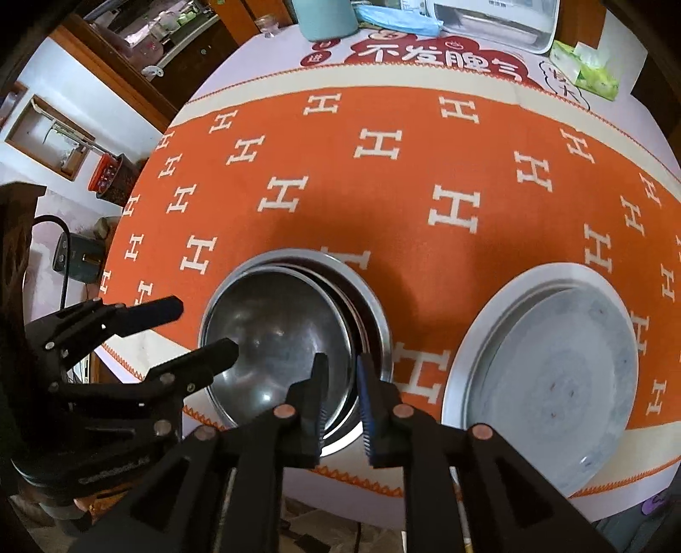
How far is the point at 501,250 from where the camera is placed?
195mm

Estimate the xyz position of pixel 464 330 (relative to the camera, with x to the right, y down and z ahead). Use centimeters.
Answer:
(9.9, 3.0, 19.2)

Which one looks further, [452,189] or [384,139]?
[384,139]

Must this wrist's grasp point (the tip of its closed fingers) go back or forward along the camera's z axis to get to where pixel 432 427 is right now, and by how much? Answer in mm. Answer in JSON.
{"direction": "back", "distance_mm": 59}

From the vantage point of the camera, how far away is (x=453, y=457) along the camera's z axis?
64 millimetres

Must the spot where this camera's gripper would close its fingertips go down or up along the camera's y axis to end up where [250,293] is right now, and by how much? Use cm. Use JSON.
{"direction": "up", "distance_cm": 3.6}

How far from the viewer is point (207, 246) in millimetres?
268

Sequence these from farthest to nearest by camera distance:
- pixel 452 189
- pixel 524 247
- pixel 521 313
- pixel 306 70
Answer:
pixel 306 70 > pixel 452 189 > pixel 524 247 > pixel 521 313

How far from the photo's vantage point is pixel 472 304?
194 mm

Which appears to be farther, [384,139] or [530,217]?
[384,139]

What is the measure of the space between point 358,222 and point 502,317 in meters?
0.148

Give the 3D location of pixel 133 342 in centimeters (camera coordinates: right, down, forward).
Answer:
(-29.3, 7.0, 27.5)

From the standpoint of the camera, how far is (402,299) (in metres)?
0.208

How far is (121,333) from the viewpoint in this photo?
0.400 ft

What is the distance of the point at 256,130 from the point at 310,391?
34.5 cm

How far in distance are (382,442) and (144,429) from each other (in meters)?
0.084

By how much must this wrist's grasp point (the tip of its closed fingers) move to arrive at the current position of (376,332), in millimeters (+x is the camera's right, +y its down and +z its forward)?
(20, -12, 26)

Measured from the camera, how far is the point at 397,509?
0.168 metres

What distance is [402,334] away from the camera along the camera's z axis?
203mm

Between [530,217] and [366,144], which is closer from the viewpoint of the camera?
[530,217]

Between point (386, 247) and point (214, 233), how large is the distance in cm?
19.4

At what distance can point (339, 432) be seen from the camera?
142mm

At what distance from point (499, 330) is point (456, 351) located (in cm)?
3.9

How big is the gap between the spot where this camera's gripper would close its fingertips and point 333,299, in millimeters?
36

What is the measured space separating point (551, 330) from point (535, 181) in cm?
15.5

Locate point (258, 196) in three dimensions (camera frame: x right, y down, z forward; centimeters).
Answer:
(-9.3, -10.7, 26.4)

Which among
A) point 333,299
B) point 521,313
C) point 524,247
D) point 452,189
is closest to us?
point 333,299
